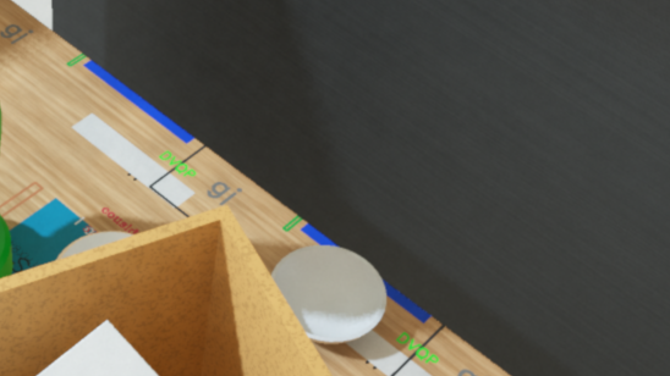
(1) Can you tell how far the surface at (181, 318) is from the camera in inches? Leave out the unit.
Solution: 30.3
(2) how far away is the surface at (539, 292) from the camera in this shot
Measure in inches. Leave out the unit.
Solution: 51.1
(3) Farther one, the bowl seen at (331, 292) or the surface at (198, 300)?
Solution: bowl seen at (331, 292)
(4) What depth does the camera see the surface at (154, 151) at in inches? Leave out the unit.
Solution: 40.5
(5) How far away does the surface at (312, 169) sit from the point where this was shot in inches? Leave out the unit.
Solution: 56.6
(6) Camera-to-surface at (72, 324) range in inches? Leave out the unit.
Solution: 28.2
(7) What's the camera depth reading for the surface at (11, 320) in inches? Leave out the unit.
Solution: 26.9
